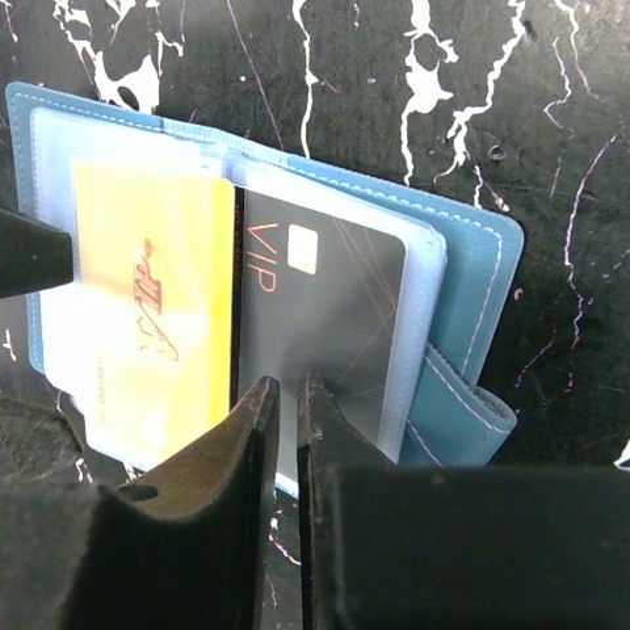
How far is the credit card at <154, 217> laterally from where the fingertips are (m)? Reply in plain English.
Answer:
Looks like 0.034 m left.
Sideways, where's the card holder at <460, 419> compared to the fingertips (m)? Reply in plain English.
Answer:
About 0.041 m right.
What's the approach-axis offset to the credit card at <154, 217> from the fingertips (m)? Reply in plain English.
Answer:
0.034 m in the pointing direction.
